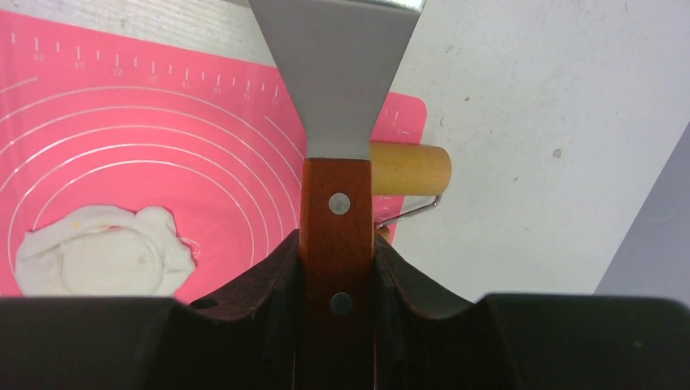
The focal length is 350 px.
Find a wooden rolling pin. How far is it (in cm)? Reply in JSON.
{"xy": [410, 166], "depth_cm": 25.9}
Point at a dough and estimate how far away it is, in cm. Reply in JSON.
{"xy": [111, 251], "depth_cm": 24.3}
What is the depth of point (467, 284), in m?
0.380
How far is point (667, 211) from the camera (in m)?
0.448
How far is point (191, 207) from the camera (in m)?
0.255
